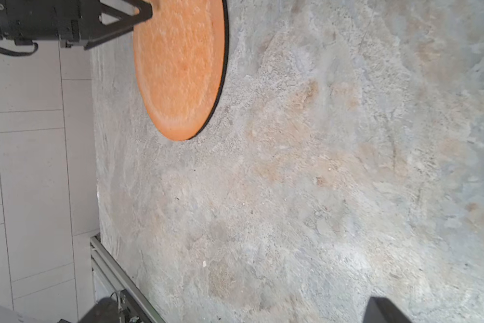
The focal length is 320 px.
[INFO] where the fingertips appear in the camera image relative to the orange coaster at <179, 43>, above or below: Below.
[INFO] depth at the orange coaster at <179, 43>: 0.378 m.
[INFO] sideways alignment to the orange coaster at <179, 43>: Left: 0.076 m.
